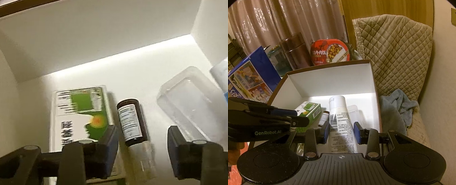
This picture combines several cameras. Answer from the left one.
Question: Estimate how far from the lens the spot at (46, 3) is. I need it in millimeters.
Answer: 208 millimeters

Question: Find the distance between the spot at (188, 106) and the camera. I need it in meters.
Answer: 0.281 meters

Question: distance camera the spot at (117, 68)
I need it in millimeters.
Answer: 304 millimeters

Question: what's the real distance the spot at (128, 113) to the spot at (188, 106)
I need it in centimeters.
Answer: 7.7 centimeters

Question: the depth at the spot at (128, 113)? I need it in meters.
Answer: 0.249 meters

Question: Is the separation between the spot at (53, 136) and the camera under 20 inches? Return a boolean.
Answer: true

